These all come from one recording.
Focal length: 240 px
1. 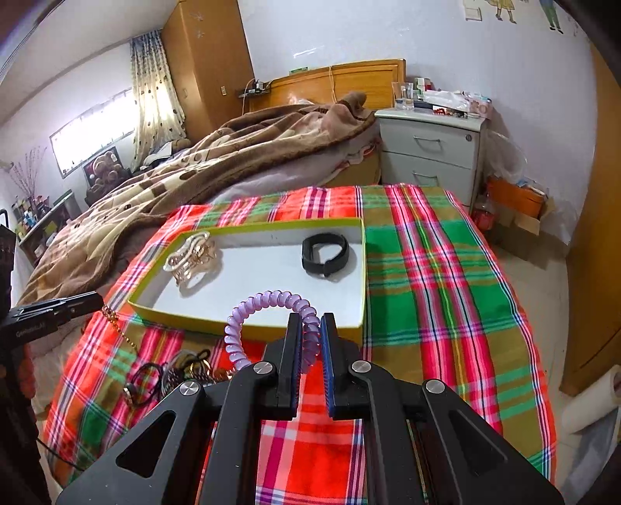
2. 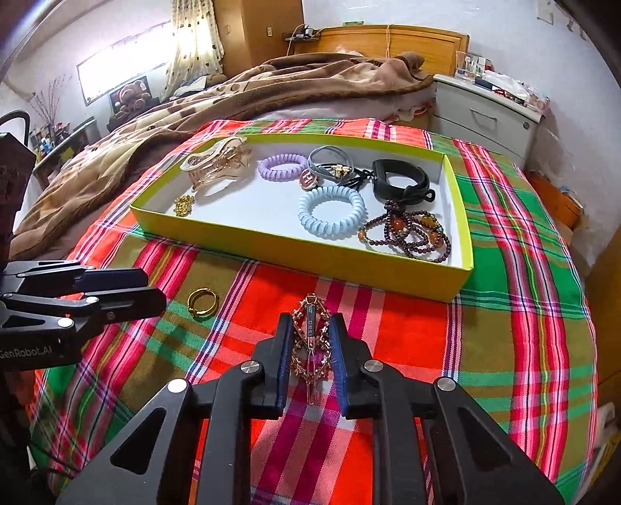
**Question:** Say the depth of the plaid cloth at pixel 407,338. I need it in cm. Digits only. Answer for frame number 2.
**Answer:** 11.9

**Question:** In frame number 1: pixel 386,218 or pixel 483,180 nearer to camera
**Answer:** pixel 386,218

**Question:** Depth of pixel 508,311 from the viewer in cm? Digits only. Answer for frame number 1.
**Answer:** 17.3

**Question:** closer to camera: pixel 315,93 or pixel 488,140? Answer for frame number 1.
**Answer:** pixel 488,140

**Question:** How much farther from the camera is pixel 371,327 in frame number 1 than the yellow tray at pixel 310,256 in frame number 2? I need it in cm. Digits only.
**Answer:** 6.6

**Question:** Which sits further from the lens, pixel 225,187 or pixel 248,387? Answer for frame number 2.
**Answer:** pixel 225,187

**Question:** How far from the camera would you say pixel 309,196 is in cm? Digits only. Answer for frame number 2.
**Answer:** 19.0

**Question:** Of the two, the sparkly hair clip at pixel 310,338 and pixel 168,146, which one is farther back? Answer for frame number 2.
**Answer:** pixel 168,146

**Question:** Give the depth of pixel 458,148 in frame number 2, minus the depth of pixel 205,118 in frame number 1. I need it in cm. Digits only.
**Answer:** -140.9

